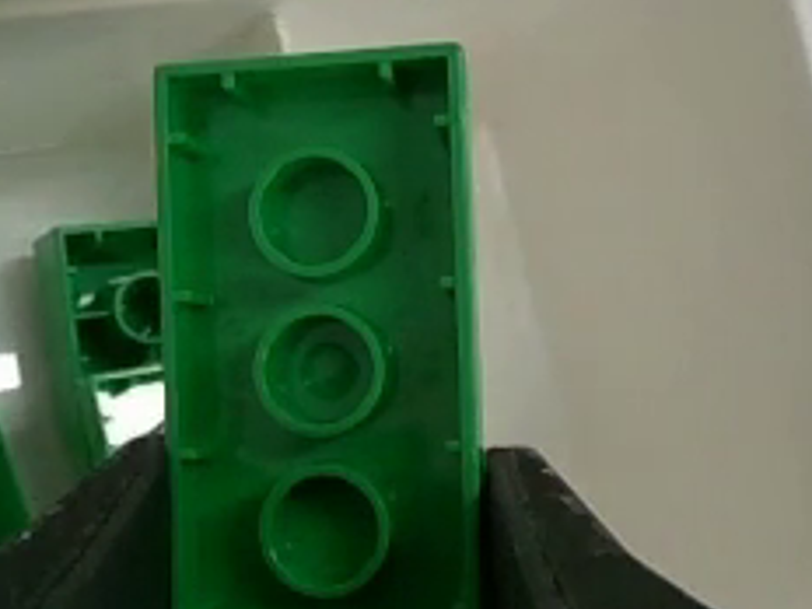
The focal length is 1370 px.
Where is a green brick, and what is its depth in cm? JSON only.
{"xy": [313, 166], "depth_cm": 14.0}
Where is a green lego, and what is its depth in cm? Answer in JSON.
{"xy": [96, 267], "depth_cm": 24.3}
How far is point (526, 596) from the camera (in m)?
0.105
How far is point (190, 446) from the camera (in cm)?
13.7
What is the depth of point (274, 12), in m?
0.222
